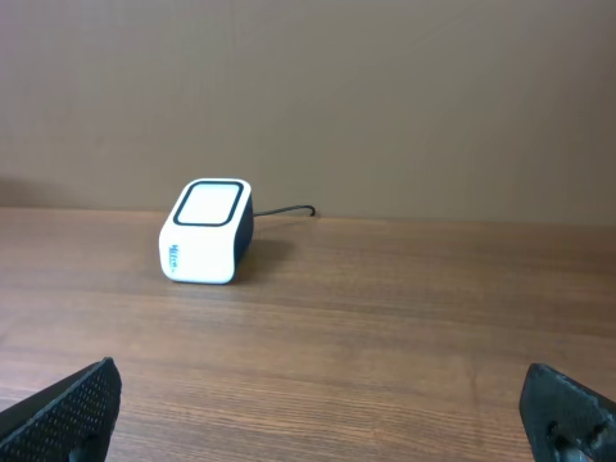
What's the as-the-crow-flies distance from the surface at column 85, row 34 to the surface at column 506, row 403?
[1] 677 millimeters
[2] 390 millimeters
1
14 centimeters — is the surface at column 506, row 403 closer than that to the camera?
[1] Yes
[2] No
2
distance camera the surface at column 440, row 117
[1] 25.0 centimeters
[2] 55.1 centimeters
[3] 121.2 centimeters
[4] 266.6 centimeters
2
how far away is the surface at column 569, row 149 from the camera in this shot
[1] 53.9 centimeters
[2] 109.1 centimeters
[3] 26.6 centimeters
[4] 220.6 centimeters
1
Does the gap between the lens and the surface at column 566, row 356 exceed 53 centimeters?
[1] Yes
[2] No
2
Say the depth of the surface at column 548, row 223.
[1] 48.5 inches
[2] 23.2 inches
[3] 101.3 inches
2
